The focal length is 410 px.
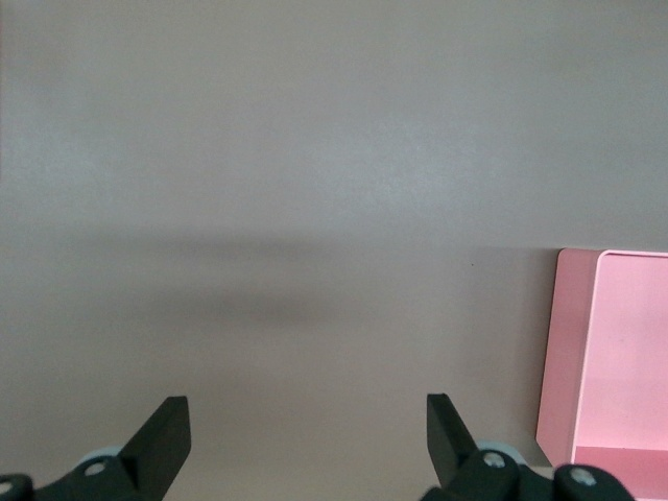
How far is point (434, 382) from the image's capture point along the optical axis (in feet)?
1.938

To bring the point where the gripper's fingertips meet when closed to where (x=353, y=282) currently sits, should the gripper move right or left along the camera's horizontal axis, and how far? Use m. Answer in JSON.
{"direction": "right", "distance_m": 0.034}

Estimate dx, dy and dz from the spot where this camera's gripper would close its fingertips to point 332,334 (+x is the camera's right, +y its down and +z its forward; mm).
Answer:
(5, 59, 417)

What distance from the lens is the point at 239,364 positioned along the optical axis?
58.5 cm

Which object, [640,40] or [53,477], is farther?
[53,477]

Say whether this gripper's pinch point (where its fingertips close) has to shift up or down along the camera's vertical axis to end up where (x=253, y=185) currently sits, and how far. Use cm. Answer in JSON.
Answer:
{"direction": "up", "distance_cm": 15.2}

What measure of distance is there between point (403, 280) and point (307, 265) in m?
0.137

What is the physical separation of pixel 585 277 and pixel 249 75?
19.81 inches

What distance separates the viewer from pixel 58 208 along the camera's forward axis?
558mm

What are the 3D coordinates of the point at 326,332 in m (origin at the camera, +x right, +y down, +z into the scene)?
(-0.015, 0.115, 0.581)

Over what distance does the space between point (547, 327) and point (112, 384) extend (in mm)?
640

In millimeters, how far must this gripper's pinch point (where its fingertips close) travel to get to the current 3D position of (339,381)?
445

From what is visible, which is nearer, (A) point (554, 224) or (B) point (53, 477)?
(A) point (554, 224)

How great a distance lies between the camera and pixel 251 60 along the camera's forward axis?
1.760 ft

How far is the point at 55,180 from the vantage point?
1.815 ft

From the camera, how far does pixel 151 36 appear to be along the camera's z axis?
53.2cm

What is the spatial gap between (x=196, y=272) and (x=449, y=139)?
39.7cm

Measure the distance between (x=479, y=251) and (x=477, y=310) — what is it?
0.282 ft

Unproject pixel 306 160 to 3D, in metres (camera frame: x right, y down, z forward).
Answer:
(-0.041, -0.126, 0.552)

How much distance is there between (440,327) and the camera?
0.581 metres

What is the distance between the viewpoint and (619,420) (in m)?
0.594

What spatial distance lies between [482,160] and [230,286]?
0.393 m

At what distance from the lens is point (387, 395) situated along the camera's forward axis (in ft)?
1.945

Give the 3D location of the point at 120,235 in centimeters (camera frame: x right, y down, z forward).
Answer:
(-30.3, -2.4, 56.3)
